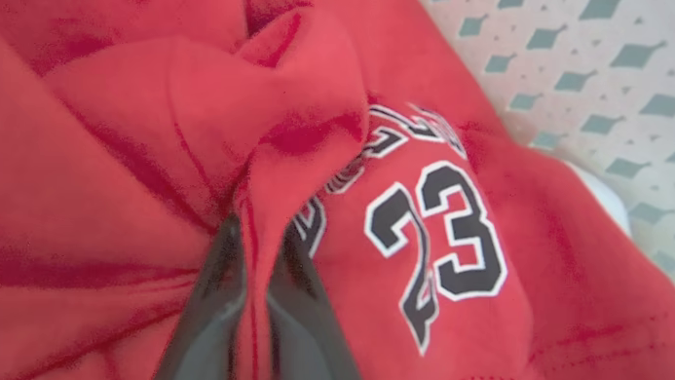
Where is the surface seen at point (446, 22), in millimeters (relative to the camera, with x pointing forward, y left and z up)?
(138, -30, 46)

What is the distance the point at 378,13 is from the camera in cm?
13.5

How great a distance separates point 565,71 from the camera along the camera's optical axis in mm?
124

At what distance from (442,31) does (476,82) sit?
0.017m

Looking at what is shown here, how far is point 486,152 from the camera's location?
13.7cm

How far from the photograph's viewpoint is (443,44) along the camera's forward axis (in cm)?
14.0

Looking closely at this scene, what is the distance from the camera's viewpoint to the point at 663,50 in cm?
10.7

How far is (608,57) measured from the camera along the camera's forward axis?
0.115 m

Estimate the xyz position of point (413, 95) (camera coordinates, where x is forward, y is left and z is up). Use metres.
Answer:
(0.137, -0.021, 0.026)

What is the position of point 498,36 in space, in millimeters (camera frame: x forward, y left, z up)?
(130, -41, 39)

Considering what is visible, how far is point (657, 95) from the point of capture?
11.2 cm

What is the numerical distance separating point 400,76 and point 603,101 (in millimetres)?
48

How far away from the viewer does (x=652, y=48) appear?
10.8cm

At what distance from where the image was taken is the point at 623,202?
0.128 m
